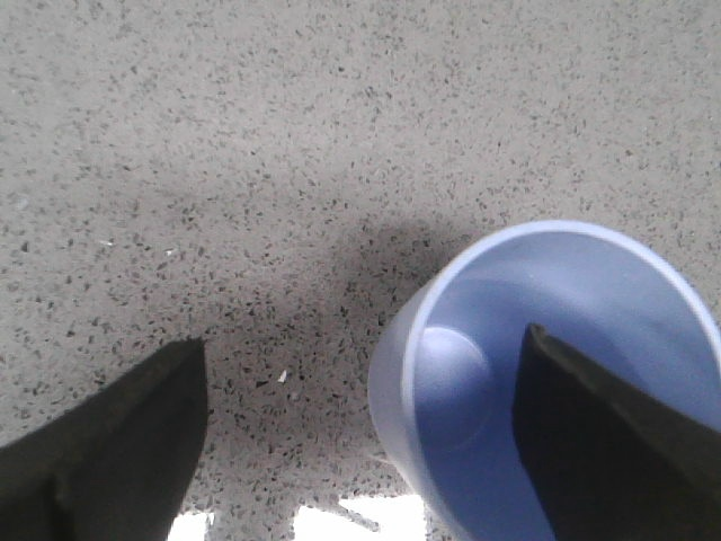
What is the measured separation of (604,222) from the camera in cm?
25.1

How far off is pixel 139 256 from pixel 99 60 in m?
0.085

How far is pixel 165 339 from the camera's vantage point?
20.7cm

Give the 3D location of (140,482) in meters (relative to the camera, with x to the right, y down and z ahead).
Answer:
(-0.033, 0.035, 0.083)

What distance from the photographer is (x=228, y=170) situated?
0.747 ft

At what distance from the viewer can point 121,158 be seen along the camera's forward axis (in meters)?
0.222

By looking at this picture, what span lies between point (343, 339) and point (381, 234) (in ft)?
0.153

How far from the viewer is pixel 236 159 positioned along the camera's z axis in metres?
0.229

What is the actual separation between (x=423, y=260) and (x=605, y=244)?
0.106m

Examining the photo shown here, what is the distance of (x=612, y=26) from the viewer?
0.279 m

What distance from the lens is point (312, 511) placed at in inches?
7.94

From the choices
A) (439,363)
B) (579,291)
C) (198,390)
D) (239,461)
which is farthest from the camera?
(439,363)

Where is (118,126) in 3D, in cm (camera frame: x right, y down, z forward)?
(-9.8, -4.8, 22.5)

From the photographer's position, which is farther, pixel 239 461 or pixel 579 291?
pixel 239 461

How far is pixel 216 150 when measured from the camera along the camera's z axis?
229 millimetres

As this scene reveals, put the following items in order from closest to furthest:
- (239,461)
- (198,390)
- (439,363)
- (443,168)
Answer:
1. (198,390)
2. (239,461)
3. (439,363)
4. (443,168)

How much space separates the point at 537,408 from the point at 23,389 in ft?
0.589

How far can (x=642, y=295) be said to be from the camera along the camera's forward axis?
0.140 meters

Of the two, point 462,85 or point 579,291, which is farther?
point 462,85

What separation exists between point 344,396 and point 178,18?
174mm

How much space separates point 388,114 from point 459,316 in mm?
95

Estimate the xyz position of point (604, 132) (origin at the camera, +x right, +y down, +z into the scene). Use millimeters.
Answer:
(115, -53, 262)
